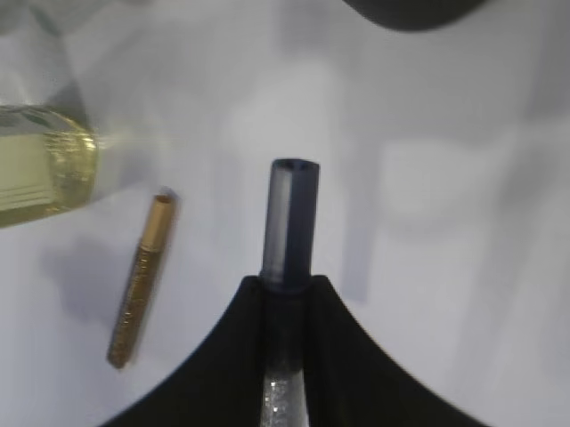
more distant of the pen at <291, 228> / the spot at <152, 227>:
spot at <152, 227>
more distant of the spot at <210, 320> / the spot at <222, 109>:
spot at <210, 320>
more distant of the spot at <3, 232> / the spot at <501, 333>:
spot at <3, 232>
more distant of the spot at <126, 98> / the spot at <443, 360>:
spot at <126, 98>
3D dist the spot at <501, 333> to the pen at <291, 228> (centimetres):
14.4
